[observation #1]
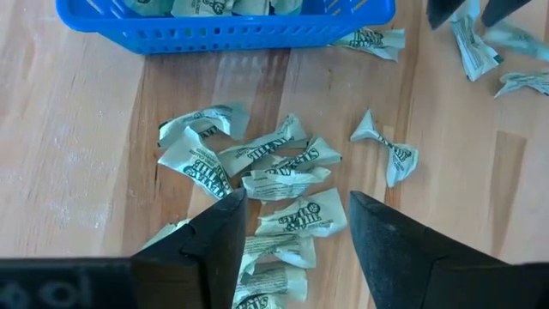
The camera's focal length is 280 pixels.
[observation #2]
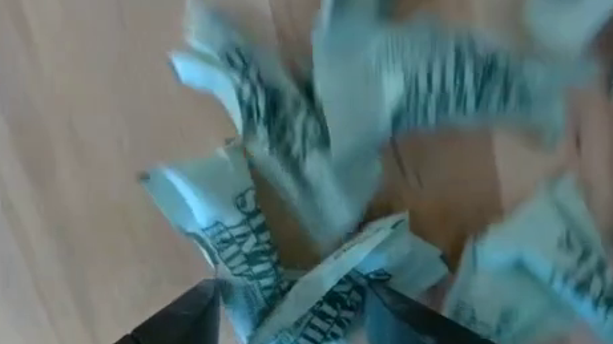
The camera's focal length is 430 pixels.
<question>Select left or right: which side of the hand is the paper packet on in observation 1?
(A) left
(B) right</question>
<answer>(B)</answer>
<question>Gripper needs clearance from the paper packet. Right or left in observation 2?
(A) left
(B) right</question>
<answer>(B)</answer>
